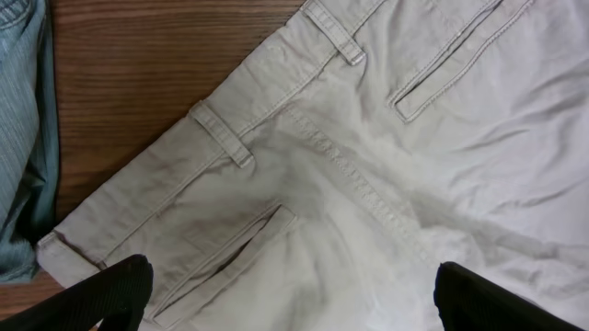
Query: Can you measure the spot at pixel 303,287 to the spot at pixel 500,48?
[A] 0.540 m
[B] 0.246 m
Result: B
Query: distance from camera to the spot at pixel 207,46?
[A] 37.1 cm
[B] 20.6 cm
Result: B
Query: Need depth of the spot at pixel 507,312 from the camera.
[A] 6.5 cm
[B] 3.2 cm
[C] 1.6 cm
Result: A
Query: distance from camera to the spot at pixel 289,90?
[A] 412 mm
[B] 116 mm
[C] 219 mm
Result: C
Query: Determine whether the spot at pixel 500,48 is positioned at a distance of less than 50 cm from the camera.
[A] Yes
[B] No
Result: A
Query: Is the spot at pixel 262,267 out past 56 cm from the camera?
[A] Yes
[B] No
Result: B
